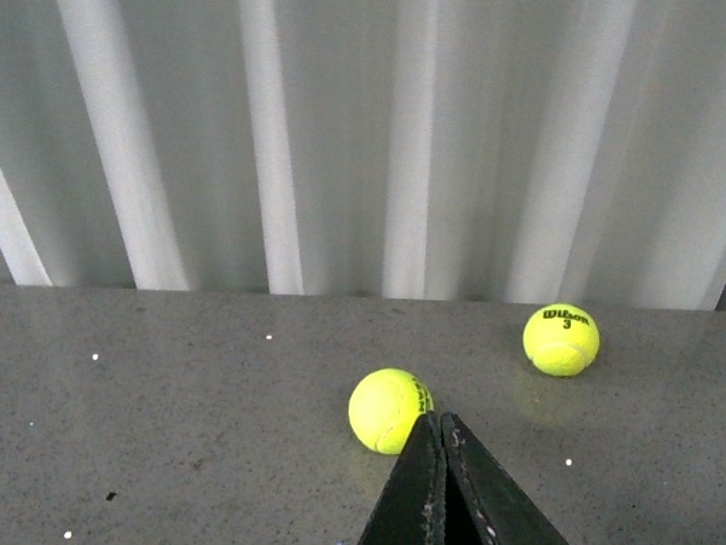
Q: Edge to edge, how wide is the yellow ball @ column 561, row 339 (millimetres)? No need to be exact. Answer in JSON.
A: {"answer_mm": 67}
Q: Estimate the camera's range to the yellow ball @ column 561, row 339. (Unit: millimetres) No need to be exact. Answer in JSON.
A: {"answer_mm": 514}
